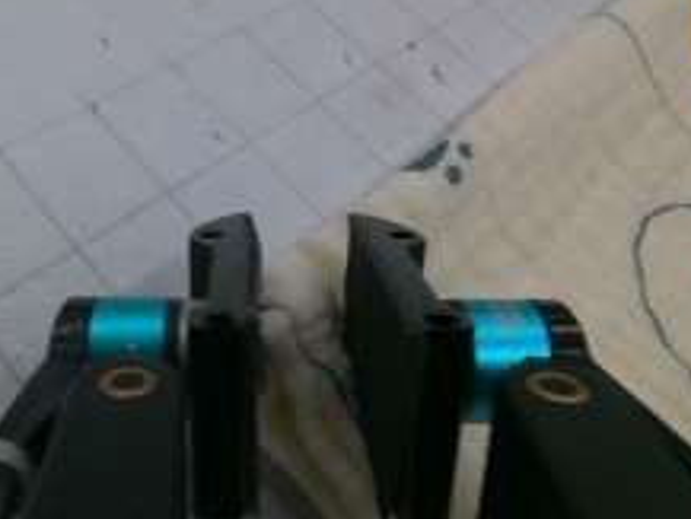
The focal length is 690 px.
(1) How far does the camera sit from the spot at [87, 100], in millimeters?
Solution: The camera is 125 mm from the spot at [87, 100].
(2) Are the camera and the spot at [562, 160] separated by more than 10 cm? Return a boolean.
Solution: True
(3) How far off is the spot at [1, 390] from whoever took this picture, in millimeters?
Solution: Around 95 mm.
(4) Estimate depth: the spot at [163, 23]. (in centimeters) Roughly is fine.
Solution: 14 cm.
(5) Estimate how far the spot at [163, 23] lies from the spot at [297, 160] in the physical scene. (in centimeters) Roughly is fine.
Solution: It's about 4 cm.
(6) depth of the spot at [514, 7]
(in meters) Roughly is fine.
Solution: Depth: 0.18 m.
